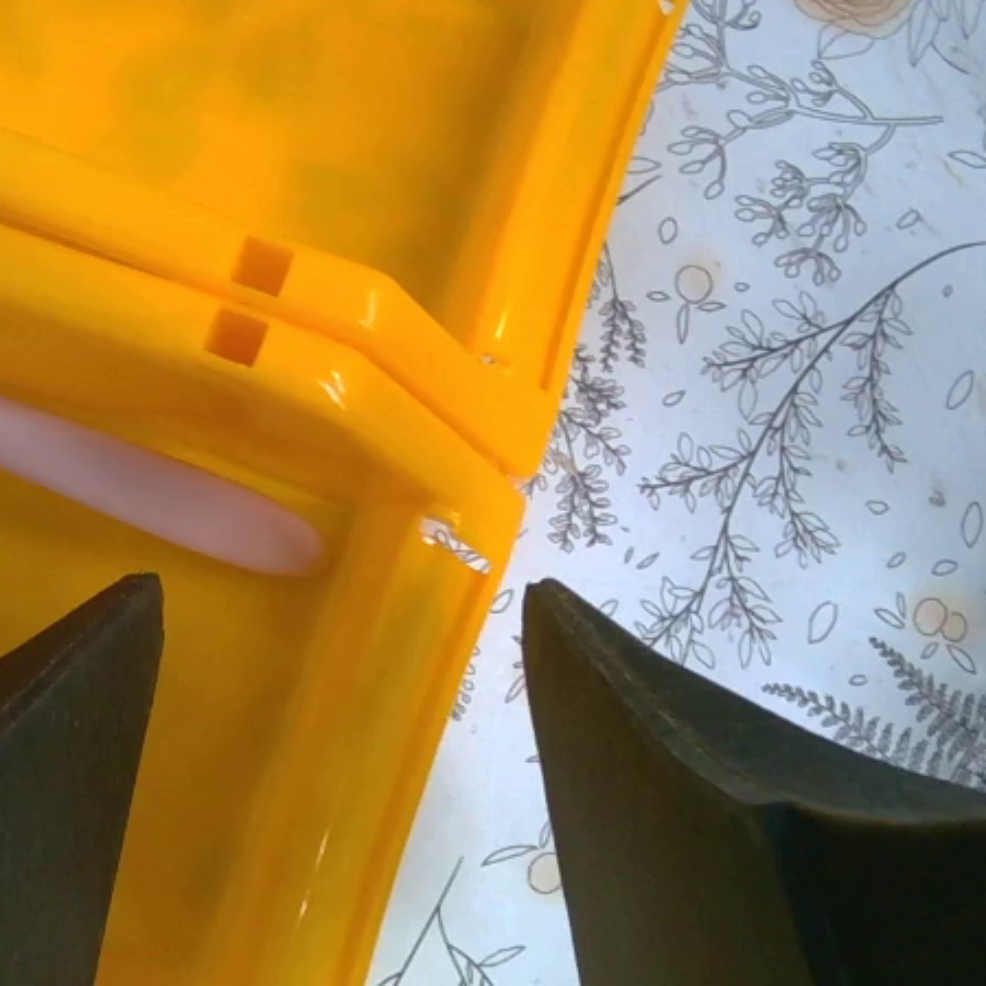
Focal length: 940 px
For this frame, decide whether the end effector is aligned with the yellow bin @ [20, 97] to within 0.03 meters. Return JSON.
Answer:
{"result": false}
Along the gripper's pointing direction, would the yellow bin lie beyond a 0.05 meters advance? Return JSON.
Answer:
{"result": true}
